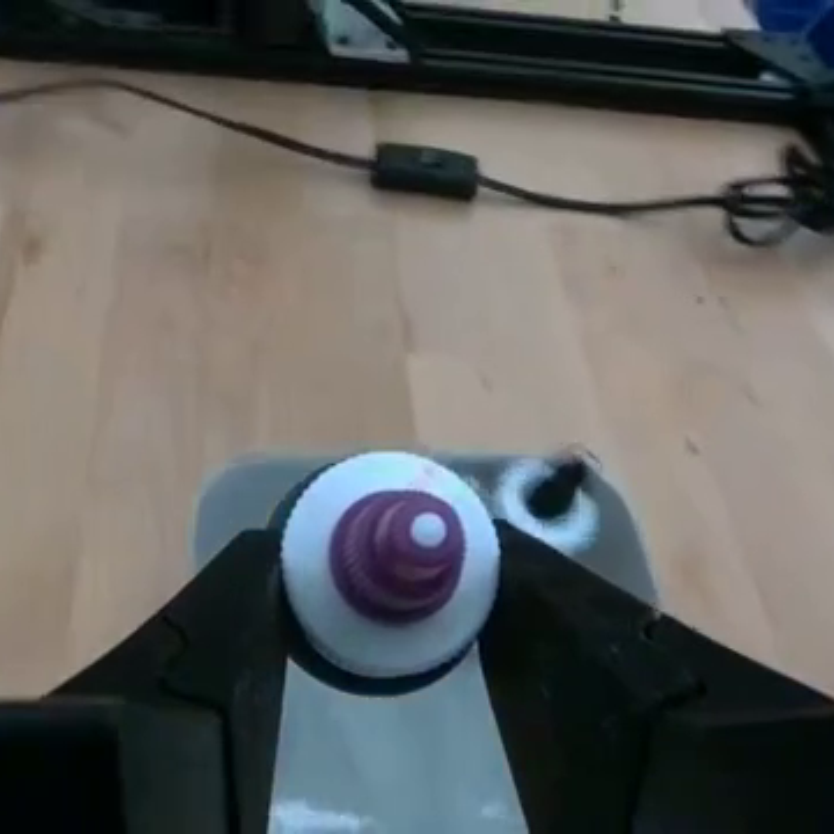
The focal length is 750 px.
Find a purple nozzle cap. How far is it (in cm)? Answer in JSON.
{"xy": [399, 531], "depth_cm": 8.1}
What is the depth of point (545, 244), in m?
0.414
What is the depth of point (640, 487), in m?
0.332
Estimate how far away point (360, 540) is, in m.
0.083
